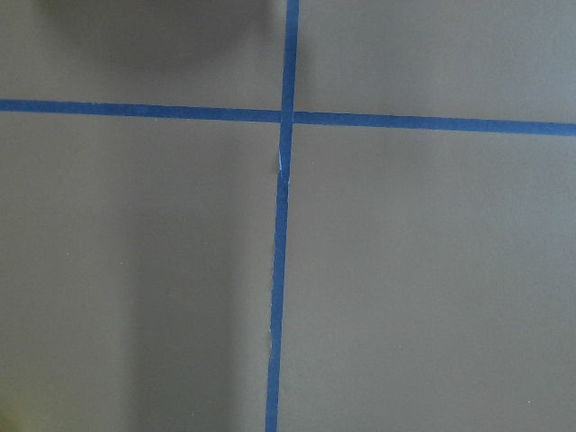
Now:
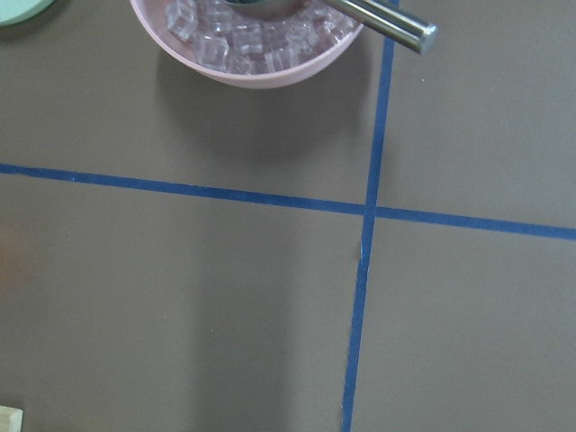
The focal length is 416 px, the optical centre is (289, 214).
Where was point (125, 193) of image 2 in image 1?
[9, 117]
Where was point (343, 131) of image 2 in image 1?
[251, 29]
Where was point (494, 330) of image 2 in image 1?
[425, 236]
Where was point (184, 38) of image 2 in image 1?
out of view
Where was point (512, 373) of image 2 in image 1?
[446, 278]
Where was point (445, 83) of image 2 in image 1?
out of view
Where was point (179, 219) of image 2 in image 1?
[74, 142]
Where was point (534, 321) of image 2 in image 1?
[466, 223]
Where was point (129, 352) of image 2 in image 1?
[33, 295]
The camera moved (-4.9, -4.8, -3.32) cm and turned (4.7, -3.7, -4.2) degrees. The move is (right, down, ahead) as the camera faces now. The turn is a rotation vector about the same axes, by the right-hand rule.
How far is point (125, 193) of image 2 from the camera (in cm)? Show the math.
Same point in image 1: (9, 117)
Lens distortion: small
With the camera's turn undone = (9, 117) rotated by (-4.7, 3.7, 4.2) degrees = (57, 137)
Parallax in x = 57 - 125 = -68 px
Pixels from centre = 57 - 289 = -232 px
Depth = (focal length * move right - pixels from centre * move ahead) / parallax = (416 * (-4.9) - (-232) * (-3.32)) / (-68) = (-2038.4 - 770.24) / (-68) = -2808.64 / (-68) = 41.3 cm
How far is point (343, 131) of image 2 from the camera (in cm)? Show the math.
Same point in image 1: (251, 29)
Lens distortion: small
With the camera's turn undone = (251, 29) rotated by (-4.7, 3.7, 4.2) degrees = (291, 68)
Parallax in y = 68 - 131 = -63 px
Pixels from centre = 68 - 214 = -146 px
Depth = (focal length * move down - pixels from centre * move ahead) / parallax = (416 * (-4.8) - (-146) * (-3.32)) / (-63) = (-1996.8 - 484.72) / (-63) = -2481.52 / (-63) = 39.4 cm
